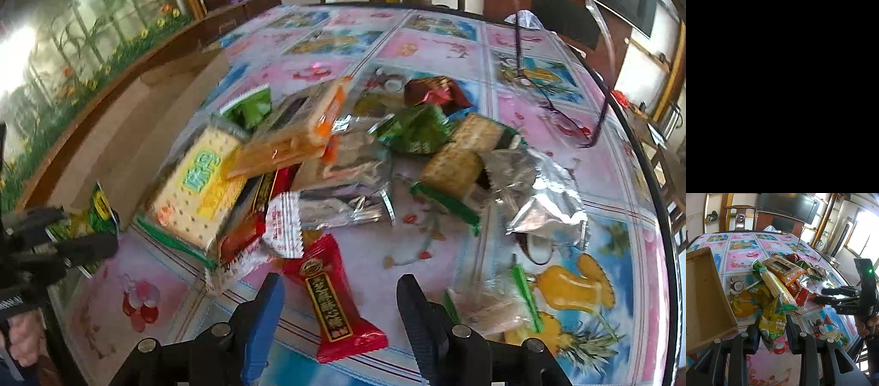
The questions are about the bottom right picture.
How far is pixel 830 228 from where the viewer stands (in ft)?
6.448

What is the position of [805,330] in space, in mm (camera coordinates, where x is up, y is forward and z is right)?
(-82, 167, 49)

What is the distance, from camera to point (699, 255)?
201 millimetres

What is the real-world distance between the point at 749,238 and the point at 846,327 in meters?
0.576

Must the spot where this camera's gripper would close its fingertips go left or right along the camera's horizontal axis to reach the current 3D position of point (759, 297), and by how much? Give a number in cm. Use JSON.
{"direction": "left", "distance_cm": 3.2}

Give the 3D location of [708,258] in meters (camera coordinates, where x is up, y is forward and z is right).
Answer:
(0.107, 0.218, -0.243)

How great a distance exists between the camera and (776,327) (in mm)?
90

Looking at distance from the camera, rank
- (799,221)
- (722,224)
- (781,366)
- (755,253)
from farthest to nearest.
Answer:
(799,221), (722,224), (755,253), (781,366)

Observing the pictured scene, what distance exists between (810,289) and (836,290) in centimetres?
8.0

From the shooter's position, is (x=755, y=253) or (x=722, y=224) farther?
(x=722, y=224)

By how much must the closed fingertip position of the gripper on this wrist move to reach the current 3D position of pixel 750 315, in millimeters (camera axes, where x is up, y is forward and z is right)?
(-7, 27, -46)

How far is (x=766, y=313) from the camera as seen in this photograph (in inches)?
3.88

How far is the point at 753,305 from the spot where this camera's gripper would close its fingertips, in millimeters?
62

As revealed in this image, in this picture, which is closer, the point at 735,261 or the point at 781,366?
the point at 781,366

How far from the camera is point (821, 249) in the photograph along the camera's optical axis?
2340 millimetres

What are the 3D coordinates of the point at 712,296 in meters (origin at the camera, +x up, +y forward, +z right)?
(-0.013, 0.148, -0.144)

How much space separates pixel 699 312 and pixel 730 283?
3.91 inches

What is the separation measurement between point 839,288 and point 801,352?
21.0 cm

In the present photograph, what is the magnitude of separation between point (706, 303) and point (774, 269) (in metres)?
0.175

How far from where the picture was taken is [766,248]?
368mm

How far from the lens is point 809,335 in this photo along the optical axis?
7.5cm

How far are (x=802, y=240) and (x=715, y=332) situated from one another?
0.684 m

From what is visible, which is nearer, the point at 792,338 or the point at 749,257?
the point at 792,338

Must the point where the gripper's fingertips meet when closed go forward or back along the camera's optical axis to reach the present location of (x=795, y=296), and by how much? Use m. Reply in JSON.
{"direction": "forward", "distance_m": 0.070}

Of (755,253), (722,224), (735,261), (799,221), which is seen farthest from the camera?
(799,221)

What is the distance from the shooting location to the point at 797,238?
0.580m

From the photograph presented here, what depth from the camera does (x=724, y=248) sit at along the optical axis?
29.1 centimetres
